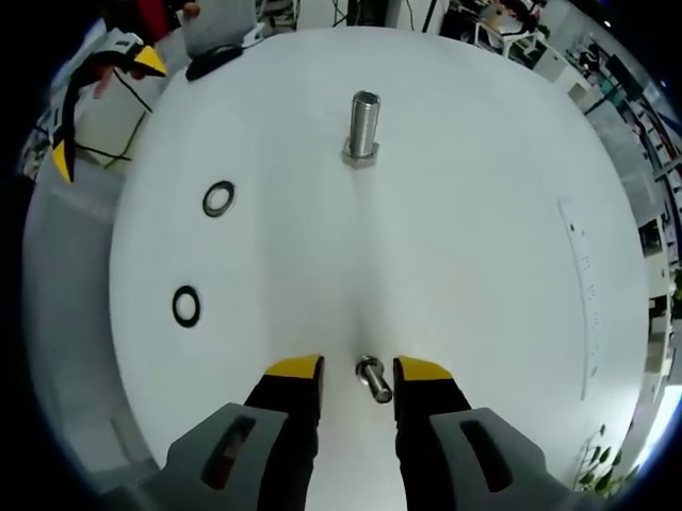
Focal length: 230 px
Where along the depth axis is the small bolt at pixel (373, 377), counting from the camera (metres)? ~0.11 m
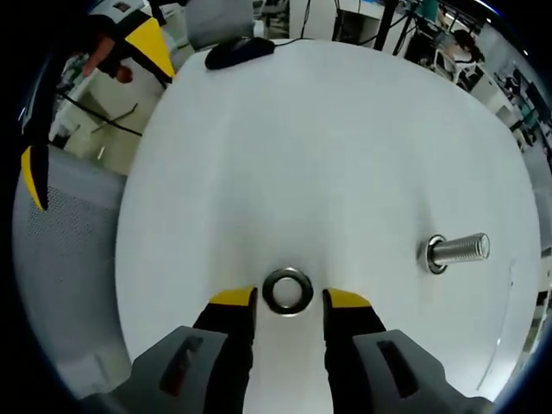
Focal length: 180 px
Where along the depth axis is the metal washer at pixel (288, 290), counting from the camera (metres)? ~0.12 m
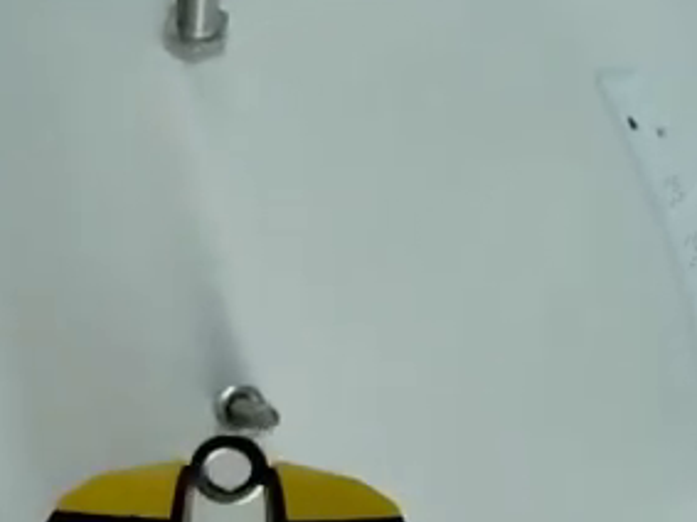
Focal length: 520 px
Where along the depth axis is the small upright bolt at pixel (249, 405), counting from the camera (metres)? ~0.19 m
